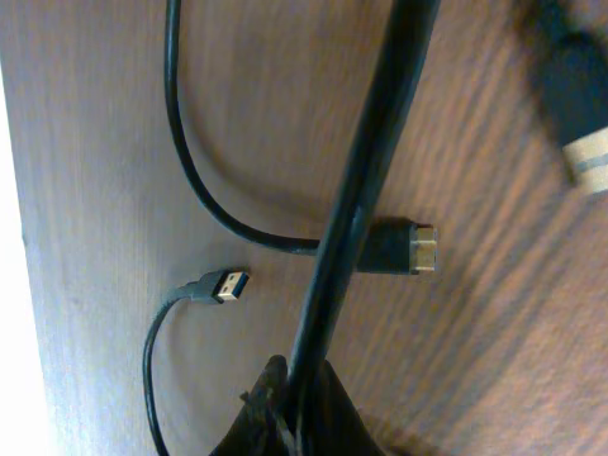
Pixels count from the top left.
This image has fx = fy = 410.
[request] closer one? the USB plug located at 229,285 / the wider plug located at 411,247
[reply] That's the wider plug.
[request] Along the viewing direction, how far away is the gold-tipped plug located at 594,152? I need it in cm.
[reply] Depth: 9.0 cm.
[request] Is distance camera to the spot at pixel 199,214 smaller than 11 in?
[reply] Yes.
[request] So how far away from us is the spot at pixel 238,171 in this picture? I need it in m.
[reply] It's about 0.171 m away.
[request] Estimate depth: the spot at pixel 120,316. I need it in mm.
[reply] That's 286 mm.
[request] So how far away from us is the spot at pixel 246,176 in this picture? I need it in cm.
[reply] The camera is 16.9 cm from the spot at pixel 246,176.
